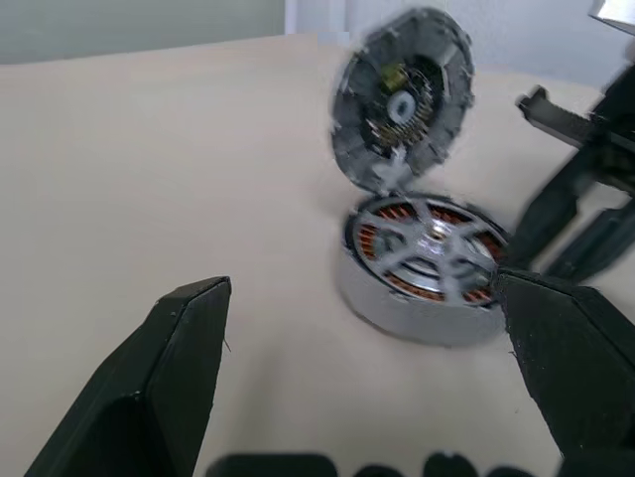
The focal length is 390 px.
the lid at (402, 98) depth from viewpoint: 19.6 centimeters
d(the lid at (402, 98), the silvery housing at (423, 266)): 8.4 centimeters
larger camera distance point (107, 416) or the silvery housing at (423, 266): The silvery housing at (423, 266)
